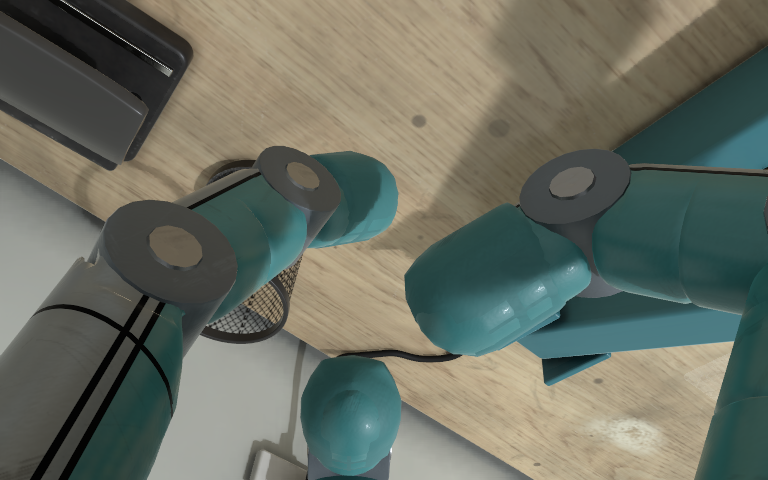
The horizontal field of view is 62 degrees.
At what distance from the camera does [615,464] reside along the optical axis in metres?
0.67

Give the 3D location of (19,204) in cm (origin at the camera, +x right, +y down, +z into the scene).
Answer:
(-27.0, -2.6, 47.7)

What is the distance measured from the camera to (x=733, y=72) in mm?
357

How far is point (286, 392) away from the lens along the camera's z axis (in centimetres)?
55.4

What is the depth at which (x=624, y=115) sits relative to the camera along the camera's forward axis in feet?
1.30

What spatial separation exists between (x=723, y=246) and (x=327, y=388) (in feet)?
0.21

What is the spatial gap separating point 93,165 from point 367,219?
15.86 inches

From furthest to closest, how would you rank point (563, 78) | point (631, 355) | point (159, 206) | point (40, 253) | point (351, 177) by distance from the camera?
point (631, 355)
point (40, 253)
point (563, 78)
point (351, 177)
point (159, 206)

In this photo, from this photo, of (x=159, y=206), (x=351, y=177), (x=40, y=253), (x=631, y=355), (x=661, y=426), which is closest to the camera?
(x=159, y=206)

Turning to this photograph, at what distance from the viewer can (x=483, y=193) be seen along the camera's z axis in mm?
447

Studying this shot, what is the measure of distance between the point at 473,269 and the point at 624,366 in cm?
51.8

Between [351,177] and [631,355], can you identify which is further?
[631,355]

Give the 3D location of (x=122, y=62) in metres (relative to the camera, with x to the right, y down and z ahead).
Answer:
(-0.158, -0.107, 0.387)

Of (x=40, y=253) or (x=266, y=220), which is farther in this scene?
(x=40, y=253)

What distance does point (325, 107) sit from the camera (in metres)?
0.41

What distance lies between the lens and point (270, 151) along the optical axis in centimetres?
11.1

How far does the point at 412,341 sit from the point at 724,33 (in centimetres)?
33.4

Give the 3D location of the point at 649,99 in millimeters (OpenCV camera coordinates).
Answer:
(159, -84, 386)

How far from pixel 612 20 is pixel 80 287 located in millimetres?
350

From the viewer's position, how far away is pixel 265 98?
0.41 metres

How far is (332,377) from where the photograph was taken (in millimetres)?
111

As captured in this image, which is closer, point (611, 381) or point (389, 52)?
point (389, 52)

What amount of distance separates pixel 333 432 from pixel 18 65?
0.32 m
